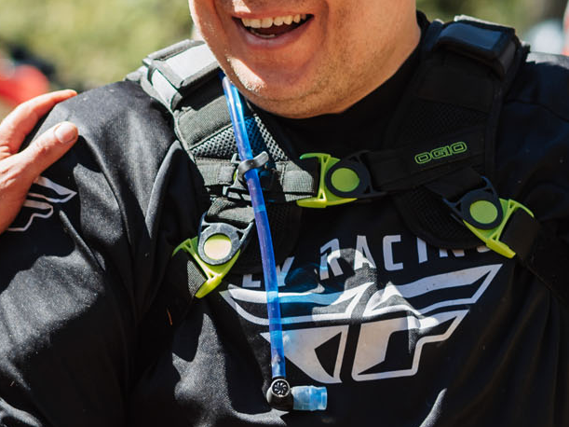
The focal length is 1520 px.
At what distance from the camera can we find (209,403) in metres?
2.38

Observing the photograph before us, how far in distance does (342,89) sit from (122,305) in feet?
1.69

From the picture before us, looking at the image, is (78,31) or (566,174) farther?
(78,31)

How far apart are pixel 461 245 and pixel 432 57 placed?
350mm

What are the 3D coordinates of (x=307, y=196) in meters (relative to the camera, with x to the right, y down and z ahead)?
(0.04, -0.03, 2.43)

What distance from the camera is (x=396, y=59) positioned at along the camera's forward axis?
8.60ft

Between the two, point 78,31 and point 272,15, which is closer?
point 272,15

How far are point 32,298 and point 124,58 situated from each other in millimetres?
7698

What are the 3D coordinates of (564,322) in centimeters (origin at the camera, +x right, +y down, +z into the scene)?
(44, 17, 244)

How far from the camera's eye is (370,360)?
93.2 inches

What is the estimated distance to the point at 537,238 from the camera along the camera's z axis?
2434 millimetres

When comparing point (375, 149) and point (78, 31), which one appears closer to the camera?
point (375, 149)

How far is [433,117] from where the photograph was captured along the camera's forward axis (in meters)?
2.53

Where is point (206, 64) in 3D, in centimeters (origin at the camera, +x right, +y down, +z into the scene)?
(-13, -25, 259)

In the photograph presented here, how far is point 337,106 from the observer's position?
8.45 ft

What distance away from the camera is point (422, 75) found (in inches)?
101

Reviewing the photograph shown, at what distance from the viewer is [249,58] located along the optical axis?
2.51m

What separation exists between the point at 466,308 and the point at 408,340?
0.10 metres

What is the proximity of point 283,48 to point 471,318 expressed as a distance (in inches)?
20.8

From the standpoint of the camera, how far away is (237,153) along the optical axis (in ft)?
8.14

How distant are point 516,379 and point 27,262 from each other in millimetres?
790
